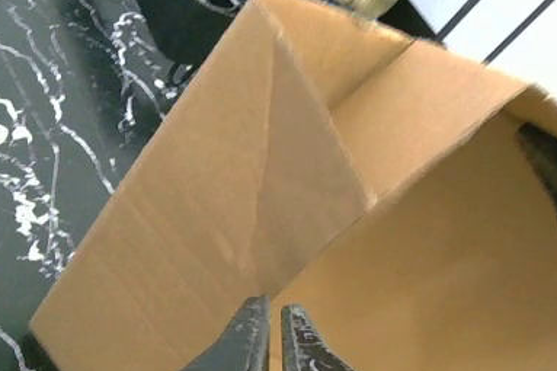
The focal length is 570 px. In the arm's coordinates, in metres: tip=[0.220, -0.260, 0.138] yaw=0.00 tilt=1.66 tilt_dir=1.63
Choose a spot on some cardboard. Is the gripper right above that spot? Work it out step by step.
Cardboard: pixel (335, 169)
Where the gripper would land: (277, 317)
Error right in the picture ≈ -0.011 m, ignoring height (the point only appears right of the landing spot because of the viewpoint)
Error up in the picture ≈ 0.011 m
Picture right, in the arm's axes = (cos(yaw), sin(yaw)) = (cos(0.00), sin(0.00)) = (1.000, 0.000)
Picture up, in the arm's axes = (-sin(yaw), cos(yaw)) = (0.000, 1.000)
Move = error right × picture right + error up × picture up = -0.011 × (1.000, 0.000) + 0.011 × (0.000, 1.000) = (-0.011, 0.011) m
Target = tip + move = (0.220, -0.260) + (-0.011, 0.011) = (0.209, -0.249) m
Distance to move = √((-0.011)² + 0.011²) = 0.016 m
Lined up (within 0.02 m)? 0.016 < 0.02, so yes
